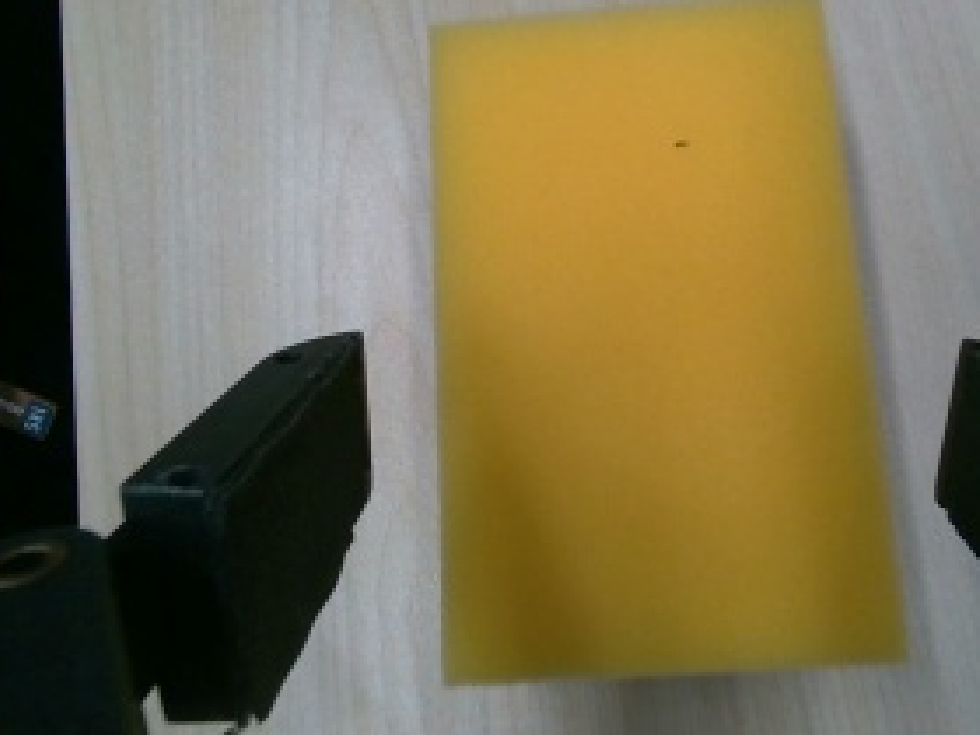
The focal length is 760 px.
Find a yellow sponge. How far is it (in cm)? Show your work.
Location: (666, 519)
Opposite edges: (628, 12), (675, 669)
Apparent size = √((675 - 628)² + (669 - 12)²) = 659 px
Actual size ≈ 10.7 cm
Distance from the camera = focal length × actual size / apparent size = 760 × 10.7 / 659 = 12.3 cm
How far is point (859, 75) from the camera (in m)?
0.163
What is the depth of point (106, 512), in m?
0.155
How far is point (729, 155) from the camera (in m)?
0.126
